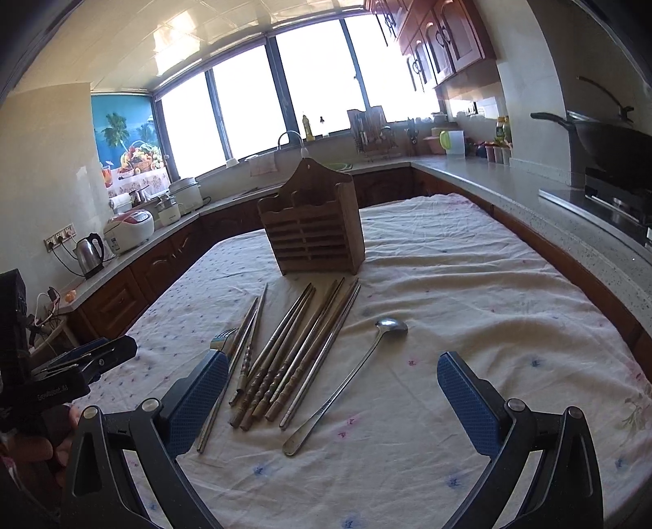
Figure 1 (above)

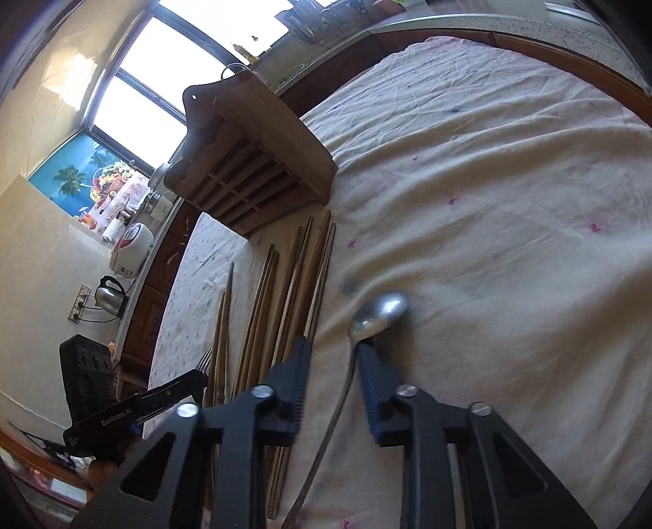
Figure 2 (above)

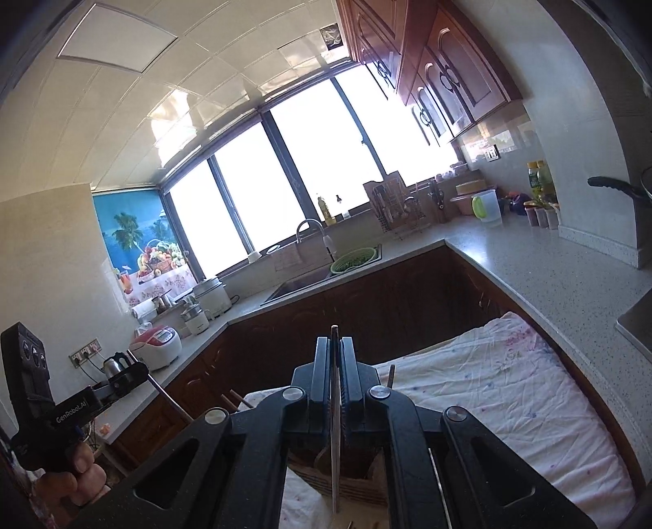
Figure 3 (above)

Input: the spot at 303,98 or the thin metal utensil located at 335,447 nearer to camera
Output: The thin metal utensil located at 335,447.
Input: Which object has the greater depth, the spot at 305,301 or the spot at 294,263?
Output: The spot at 294,263.
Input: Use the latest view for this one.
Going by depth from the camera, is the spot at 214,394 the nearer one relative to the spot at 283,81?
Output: Yes.
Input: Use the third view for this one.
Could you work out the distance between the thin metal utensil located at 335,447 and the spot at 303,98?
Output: Approximately 90.0 inches.
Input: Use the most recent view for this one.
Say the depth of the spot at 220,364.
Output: Approximately 54.1 inches.
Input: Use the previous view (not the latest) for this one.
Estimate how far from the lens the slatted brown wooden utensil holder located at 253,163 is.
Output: Approximately 7.6 inches.
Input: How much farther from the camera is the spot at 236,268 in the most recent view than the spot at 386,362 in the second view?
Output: 82.7 inches.
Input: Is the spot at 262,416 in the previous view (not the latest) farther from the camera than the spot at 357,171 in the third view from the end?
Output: No.
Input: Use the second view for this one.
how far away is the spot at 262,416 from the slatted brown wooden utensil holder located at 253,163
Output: Approximately 7.6 inches.
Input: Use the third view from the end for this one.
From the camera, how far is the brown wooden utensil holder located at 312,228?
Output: Approximately 14.7 inches.
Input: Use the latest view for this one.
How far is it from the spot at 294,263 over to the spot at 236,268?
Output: Approximately 26.1 inches.
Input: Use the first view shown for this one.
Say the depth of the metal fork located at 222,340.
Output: Approximately 12.0 inches.
